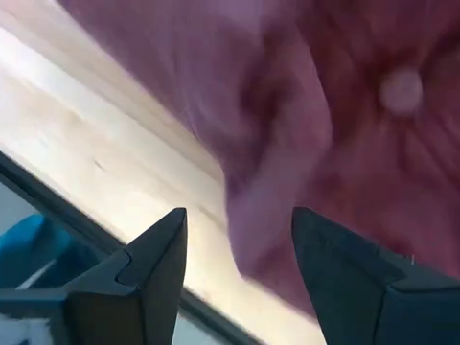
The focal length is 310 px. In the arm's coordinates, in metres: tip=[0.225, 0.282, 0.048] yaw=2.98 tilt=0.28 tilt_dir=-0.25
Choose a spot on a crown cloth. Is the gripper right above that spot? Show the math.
Crown cloth: pixel (261, 234)
Going straight down, the gripper lands at: (264, 180)
Offset right in the picture ≈ 0.000 m
Offset up in the picture ≈ -0.024 m
Picture right, in the arm's axes = (cos(yaw), sin(yaw)) = (cos(2.98), sin(2.98)) = (-0.987, 0.161)
Picture up, in the arm's axes = (-sin(yaw), cos(yaw)) = (-0.161, -0.987)
Move = offset right × picture right + offset up × picture up = 0.000 × (-0.987, 0.161) + (-0.024) × (-0.161, -0.987) = (0.004, 0.024) m
New position = tip + move = (0.225, 0.282) + (0.004, 0.024) = (0.229, 0.306) m
Length of the move = √(0.004² + 0.024²) = 0.024 m
Lined up (within 0.02 m)? 0.024 ≥ 0.02, so no
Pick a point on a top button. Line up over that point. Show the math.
Top button: pixel (402, 88)
Going straight down, the gripper lands at: (264, 180)
Offset right in the picture ≈ 0.056 m
Offset up in the picture ≈ 0.044 m
Picture right, in the arm's axes = (cos(yaw), sin(yaw)) = (cos(2.98), sin(2.98)) = (-0.987, 0.161)
Picture up, in the arm's axes = (-sin(yaw), cos(yaw)) = (-0.161, -0.987)
Move = offset right × picture right + offset up × picture up = 0.056 × (-0.987, 0.161) + 0.044 × (-0.161, -0.987) = (-0.062, -0.034) m
New position = tip + move = (0.225, 0.282) + (-0.062, -0.034) = (0.163, 0.248) m
Length of the move = √((-0.062)² + (-0.034)²) = 0.071 m
Already lined up (within 0.02 m)? 0.071 ≥ 0.02, so no
